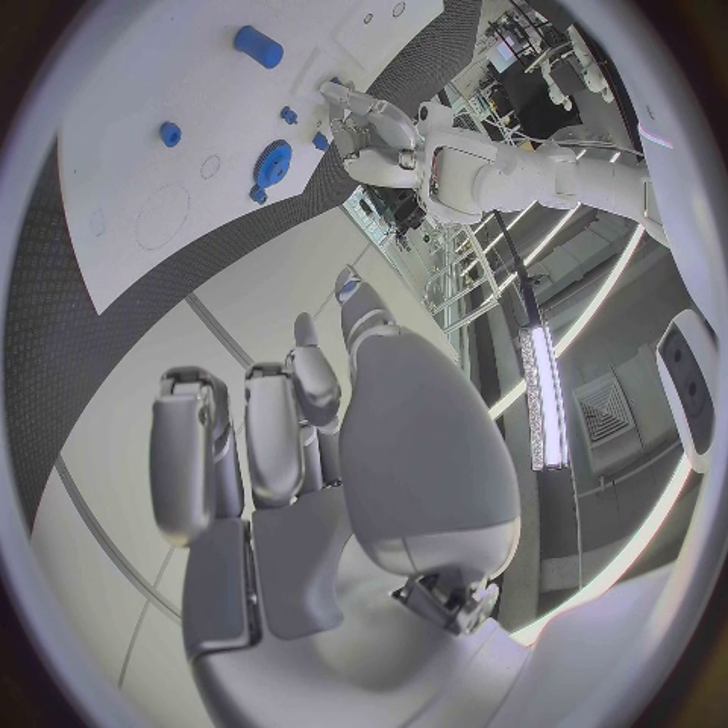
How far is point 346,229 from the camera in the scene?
4.067 feet

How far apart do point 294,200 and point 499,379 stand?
120.78 inches

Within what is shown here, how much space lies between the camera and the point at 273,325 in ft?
3.142

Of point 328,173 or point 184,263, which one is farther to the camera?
point 328,173

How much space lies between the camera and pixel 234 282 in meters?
0.827

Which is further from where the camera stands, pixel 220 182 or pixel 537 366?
pixel 537 366

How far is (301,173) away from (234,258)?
0.192 meters

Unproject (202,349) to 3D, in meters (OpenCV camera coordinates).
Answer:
(-0.637, -0.048, 0.706)

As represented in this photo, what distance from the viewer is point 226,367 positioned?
768 millimetres

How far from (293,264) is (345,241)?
394 millimetres

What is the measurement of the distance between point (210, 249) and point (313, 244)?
942 millimetres

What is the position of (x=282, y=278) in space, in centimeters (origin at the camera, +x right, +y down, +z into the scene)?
(-38.7, -36.0, 99.9)

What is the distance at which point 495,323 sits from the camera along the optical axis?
9.337ft

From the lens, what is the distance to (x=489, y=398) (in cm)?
248.7

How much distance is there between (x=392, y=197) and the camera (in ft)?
5.594

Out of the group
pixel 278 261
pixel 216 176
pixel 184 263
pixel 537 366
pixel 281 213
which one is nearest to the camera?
pixel 216 176

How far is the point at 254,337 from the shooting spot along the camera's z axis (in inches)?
34.56

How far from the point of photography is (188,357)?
2.172 ft

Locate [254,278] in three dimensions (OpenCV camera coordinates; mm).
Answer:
(-500, -335, 894)

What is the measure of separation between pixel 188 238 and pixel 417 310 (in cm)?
133.8

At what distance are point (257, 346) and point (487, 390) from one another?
2876mm

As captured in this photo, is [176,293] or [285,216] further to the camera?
[285,216]

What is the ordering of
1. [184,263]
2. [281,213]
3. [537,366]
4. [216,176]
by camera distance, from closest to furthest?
[216,176]
[184,263]
[281,213]
[537,366]
